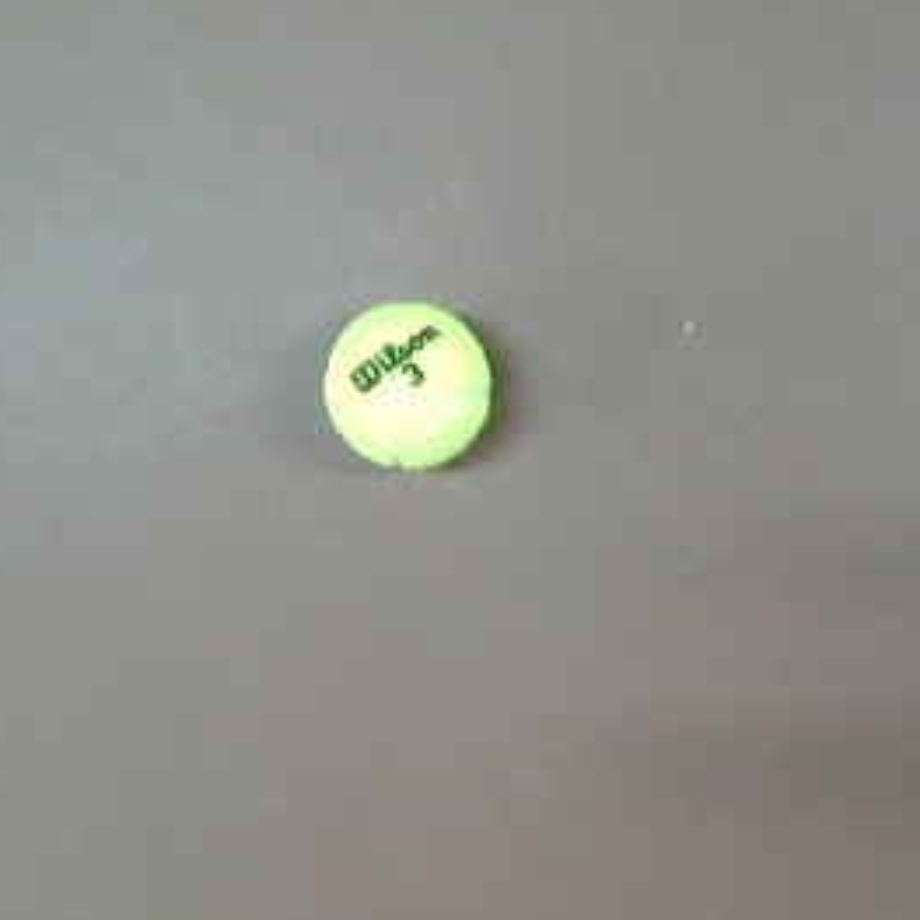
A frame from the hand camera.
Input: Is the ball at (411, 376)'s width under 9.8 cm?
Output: Yes.
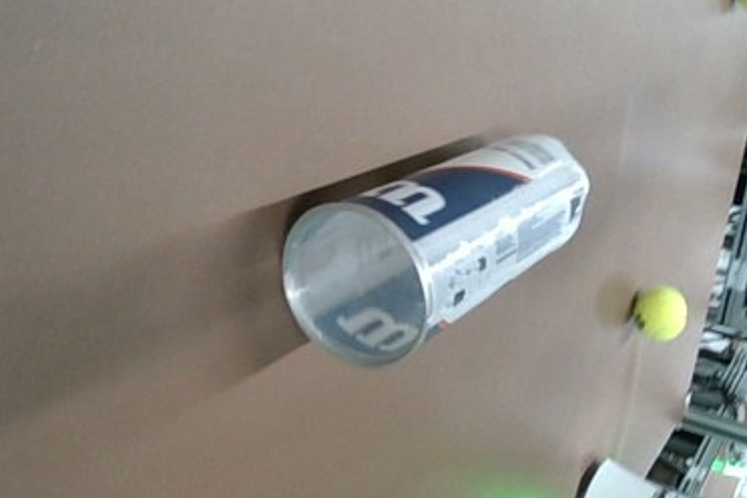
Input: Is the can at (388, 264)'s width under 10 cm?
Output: Yes.
